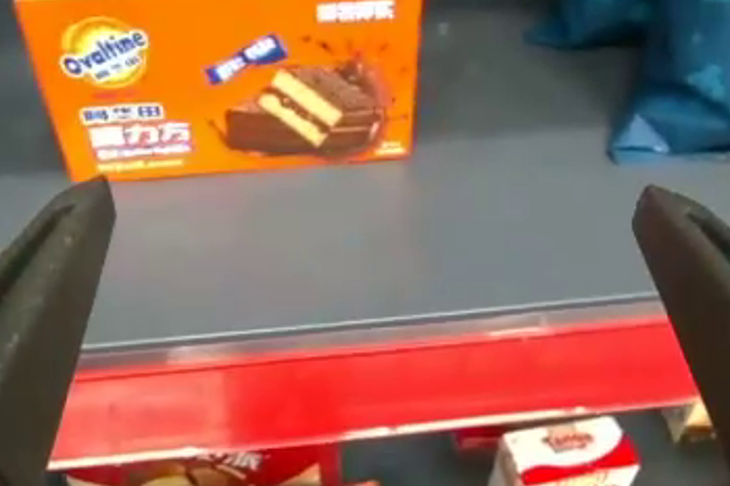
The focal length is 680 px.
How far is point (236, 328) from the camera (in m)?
0.28
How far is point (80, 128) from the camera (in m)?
0.34
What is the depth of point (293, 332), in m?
0.28
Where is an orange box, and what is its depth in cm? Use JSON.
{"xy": [224, 59], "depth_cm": 32.6}
